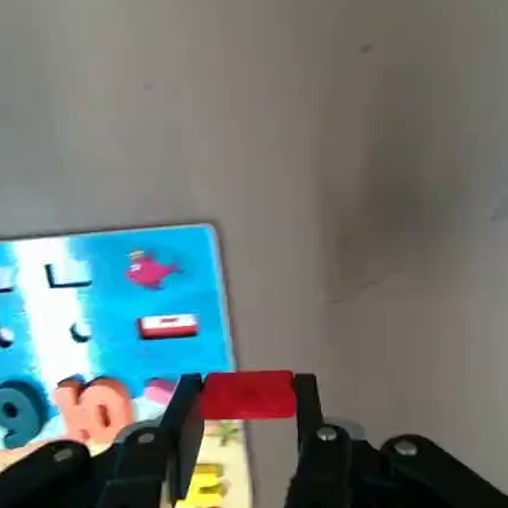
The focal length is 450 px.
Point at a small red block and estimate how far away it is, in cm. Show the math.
Location: (257, 395)
Edges: (247, 371), (249, 418)
Span in the image = √((249 − 247)² + (418 − 371)²) = 47 px
Physical span ≈ 1.5 cm
Distance from the camera = focal length × physical span / span in the image = 450 × 1.5 / 47 = 14.4 cm
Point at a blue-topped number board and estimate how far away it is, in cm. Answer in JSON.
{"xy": [47, 338], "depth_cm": 24.4}
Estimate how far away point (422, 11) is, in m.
0.198
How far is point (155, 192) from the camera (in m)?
0.226
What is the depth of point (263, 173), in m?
0.220
